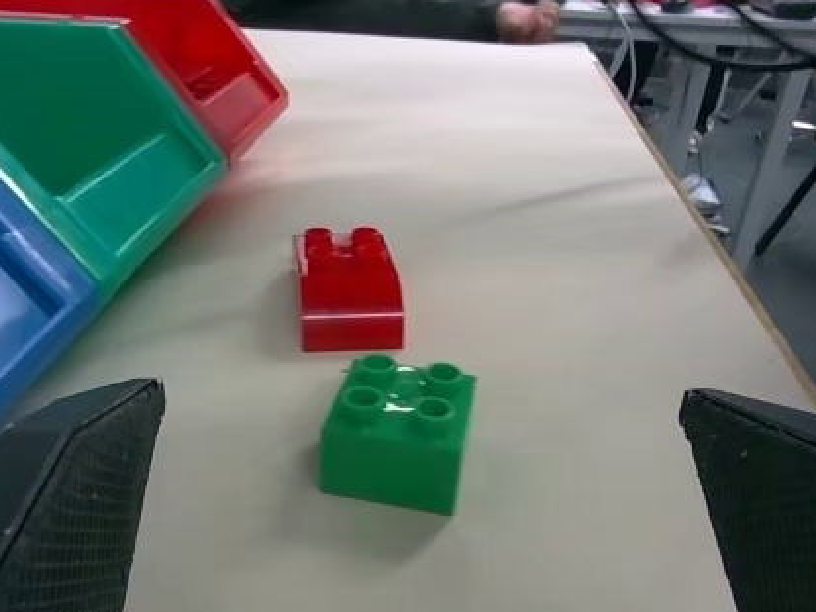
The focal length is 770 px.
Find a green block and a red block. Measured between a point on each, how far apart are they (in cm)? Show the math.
Green block: at (395, 428), depth ≈ 17.5 cm
Red block: at (346, 271), depth ≈ 25.0 cm
Gap across the image ≈ 4.6 cm
Depth gap = 25.0 - 17.5 = 7.5 cm
Total distance = √(gap across the image² + depth gap²) = √(4.6² + 7.5²) = 8.8 cm
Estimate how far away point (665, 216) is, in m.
0.355
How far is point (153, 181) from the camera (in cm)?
26.1
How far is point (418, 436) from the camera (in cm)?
17.3
